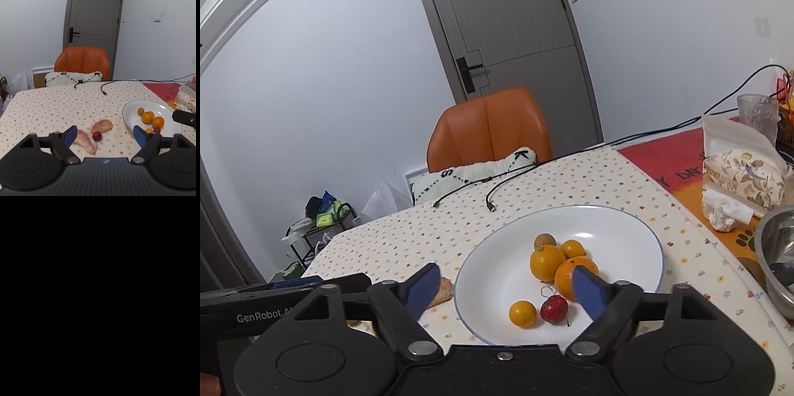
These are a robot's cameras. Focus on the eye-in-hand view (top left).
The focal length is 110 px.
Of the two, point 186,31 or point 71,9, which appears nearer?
point 186,31

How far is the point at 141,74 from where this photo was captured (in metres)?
1.316

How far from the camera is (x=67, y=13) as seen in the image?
1250 mm

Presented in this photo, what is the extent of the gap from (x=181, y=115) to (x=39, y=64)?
5.914 feet

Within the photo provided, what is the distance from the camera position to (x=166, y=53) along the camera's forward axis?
0.905 metres

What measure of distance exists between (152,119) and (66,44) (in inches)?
63.05

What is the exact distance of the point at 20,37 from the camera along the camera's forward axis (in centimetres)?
117.3

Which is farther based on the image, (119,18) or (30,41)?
(119,18)

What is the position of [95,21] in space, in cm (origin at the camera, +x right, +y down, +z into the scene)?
(-6.3, -118.8, 144.8)

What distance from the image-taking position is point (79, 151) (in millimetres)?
247

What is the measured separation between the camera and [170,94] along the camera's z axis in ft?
1.886

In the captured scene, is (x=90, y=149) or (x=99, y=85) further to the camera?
(x=99, y=85)

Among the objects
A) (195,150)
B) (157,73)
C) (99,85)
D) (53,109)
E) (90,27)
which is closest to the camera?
(195,150)

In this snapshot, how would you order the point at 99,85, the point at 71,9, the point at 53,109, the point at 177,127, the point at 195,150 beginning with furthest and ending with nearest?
the point at 71,9
the point at 99,85
the point at 53,109
the point at 177,127
the point at 195,150

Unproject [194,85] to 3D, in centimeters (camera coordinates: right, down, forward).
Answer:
(51.2, -7.2, 42.8)

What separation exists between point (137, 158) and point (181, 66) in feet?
3.470

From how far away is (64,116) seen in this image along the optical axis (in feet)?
1.159

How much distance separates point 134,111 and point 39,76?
5.124 feet

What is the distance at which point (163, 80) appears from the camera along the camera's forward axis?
998 mm

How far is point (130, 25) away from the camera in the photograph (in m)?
1.335

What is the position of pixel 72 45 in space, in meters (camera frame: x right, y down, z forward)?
(-0.393, -0.792, 1.545)

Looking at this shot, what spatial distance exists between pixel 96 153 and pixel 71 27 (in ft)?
5.524

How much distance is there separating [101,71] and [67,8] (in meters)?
1.226
